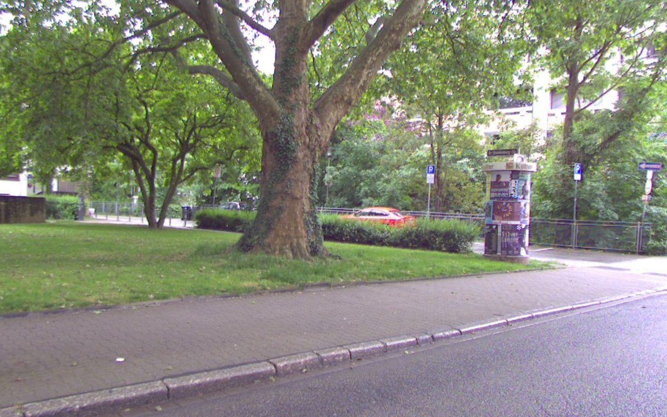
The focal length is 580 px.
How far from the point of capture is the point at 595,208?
2909 cm

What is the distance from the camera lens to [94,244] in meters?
14.7

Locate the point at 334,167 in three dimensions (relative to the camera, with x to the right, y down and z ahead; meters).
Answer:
(-0.01, -2.29, 33.60)

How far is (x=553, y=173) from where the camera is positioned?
88.5 feet

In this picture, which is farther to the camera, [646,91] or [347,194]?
[347,194]

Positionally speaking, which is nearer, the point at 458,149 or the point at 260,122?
the point at 260,122

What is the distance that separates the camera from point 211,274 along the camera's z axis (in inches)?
384

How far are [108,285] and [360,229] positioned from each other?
51.8 ft

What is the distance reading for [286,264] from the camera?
11185mm

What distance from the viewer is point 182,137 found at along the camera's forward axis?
2570cm

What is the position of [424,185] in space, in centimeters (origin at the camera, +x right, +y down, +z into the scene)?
(516, -127, 3430)

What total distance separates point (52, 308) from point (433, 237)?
54.7ft

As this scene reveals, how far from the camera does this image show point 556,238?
2952 cm

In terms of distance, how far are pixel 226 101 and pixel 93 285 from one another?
18.3 metres

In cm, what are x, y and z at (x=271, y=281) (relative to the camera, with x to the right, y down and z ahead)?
(-107, 119, 976)

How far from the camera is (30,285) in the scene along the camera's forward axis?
7.74 m

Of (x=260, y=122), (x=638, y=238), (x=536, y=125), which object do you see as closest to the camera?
(x=260, y=122)

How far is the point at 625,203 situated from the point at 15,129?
24.8 meters

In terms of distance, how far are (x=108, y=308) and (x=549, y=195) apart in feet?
77.7

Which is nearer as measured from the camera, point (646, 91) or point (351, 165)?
point (646, 91)

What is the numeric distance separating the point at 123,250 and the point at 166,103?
12256 millimetres

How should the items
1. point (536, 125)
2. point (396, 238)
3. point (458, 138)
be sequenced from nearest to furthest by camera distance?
point (396, 238), point (458, 138), point (536, 125)

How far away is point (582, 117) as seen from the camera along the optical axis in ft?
95.4
